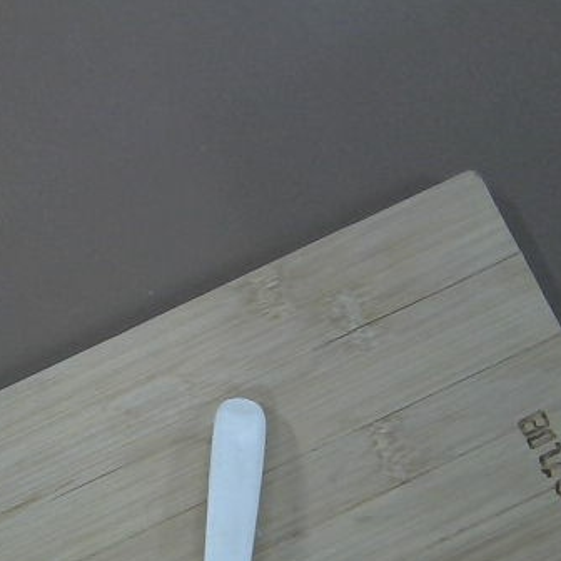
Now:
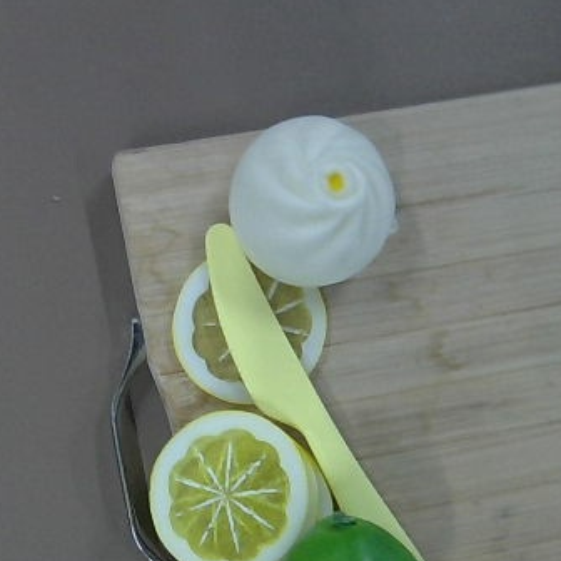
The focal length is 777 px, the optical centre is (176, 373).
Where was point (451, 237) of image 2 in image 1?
out of view
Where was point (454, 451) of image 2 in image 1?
out of view
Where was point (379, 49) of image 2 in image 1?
out of view
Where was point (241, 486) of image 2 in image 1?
out of view
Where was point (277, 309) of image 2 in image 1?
out of view
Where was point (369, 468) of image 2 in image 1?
out of view
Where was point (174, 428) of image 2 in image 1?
out of view
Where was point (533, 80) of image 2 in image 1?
[80, 337]
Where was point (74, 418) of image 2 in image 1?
out of view
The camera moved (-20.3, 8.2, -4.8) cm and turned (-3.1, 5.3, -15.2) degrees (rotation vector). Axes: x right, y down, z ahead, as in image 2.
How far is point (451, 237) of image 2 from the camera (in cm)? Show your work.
Match in image 1: out of view, so can't triangulate
Depth by eye ~ 30.3 cm
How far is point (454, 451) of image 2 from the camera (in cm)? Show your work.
Match in image 1: out of view, so can't triangulate
Depth by eye ~ 30.0 cm
